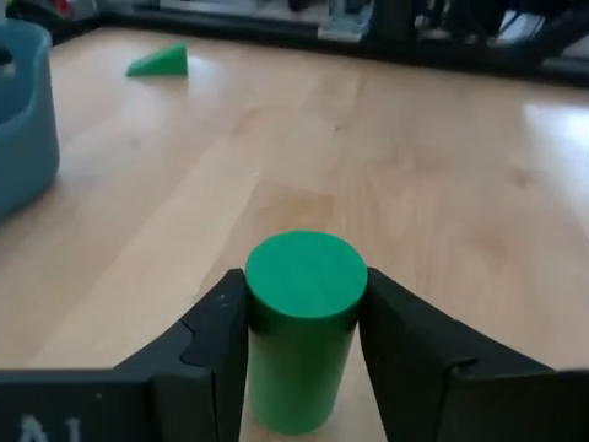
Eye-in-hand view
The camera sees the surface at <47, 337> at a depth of 14.8 cm.
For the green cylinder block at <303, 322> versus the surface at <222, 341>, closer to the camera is the surface at <222, 341>.
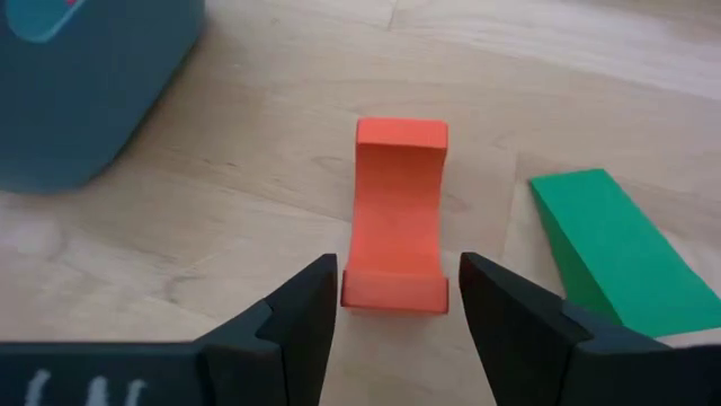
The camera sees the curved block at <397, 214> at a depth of 12.3 cm.
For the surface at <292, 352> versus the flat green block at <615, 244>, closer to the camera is the surface at <292, 352>.
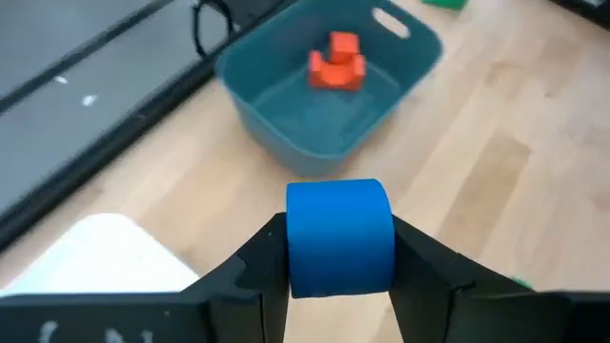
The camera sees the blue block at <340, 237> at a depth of 8.3 cm.
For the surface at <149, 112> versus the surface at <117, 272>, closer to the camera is the surface at <117, 272>.
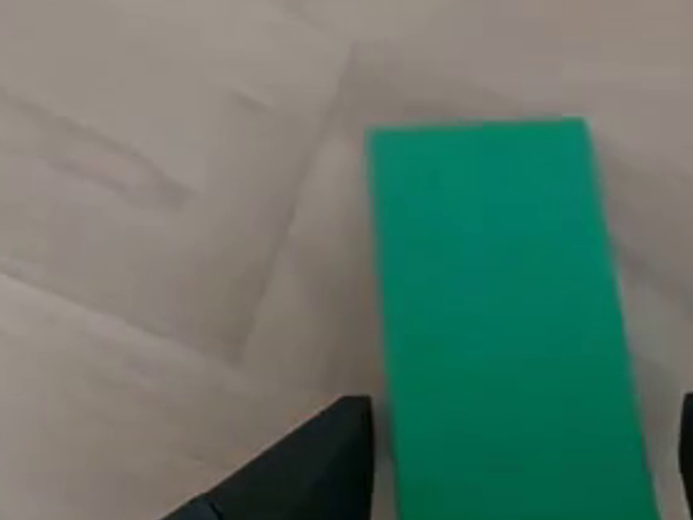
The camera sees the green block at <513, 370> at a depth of 9.0 cm.
